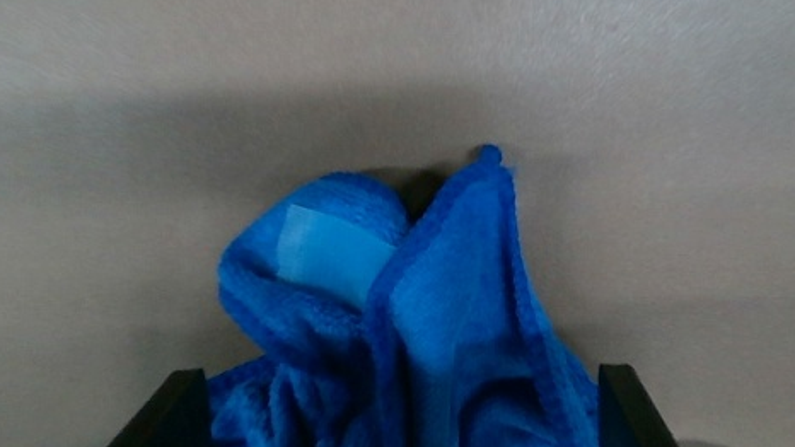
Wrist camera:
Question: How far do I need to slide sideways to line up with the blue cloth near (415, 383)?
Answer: Right by 0.3 cm.

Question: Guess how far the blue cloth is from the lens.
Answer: About 14.6 cm.

